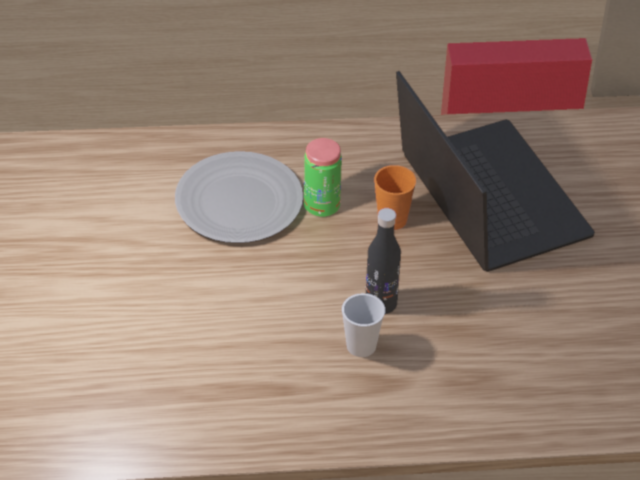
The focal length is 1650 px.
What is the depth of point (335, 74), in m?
4.880
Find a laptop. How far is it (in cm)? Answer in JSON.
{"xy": [509, 181], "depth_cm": 323.3}
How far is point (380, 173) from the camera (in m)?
3.113
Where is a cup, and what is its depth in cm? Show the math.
Position in the image: (362, 323)
Endpoints: (363, 294), (363, 356)
Span in the image = 356 − 294 = 62 px
Real span ≈ 11.1 cm
Distance from the camera = focal length × real span / span in the image = 1650 × 11.1 / 62 = 295.4 cm
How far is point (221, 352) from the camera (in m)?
2.940
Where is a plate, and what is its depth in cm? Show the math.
Position in the image: (238, 196)
Endpoints: (175, 196), (302, 196)
Span in the image = 302 − 175 = 127 px
Real span ≈ 24.5 cm
Distance from the camera = focal length × real span / span in the image = 1650 × 24.5 / 127 = 318.3 cm
